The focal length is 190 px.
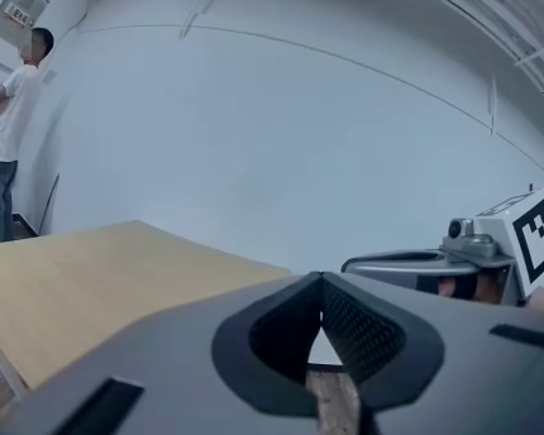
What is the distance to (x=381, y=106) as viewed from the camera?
0.918 m

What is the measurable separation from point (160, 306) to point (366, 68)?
156.8 centimetres

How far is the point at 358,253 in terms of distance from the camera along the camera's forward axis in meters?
1.079

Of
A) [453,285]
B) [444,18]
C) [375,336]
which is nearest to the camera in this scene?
[375,336]

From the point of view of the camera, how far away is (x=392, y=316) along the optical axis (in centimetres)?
6.4

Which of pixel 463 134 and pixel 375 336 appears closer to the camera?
pixel 375 336

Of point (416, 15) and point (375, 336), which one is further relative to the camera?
point (416, 15)

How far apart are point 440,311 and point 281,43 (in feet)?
4.690

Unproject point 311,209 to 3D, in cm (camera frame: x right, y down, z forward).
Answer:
(22.1, -4.3, 106.2)

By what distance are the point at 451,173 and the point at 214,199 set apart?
1.571 metres

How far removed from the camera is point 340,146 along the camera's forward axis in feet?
3.241

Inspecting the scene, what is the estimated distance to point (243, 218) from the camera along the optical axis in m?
1.108

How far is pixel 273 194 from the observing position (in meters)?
1.069

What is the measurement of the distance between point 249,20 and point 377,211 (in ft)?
5.115

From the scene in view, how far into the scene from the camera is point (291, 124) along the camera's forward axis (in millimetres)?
997

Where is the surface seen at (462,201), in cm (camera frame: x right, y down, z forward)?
(134.2, -4.5, 95.1)

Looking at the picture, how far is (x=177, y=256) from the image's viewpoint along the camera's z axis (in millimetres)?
927

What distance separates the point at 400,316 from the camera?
0.063 m

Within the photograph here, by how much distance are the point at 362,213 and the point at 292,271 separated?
0.533 metres

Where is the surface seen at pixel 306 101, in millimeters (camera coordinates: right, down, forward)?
(181, -672, 966)

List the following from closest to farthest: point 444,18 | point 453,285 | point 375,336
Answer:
point 375,336 < point 453,285 < point 444,18

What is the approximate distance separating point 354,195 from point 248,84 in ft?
3.054

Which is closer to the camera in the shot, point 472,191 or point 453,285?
point 453,285
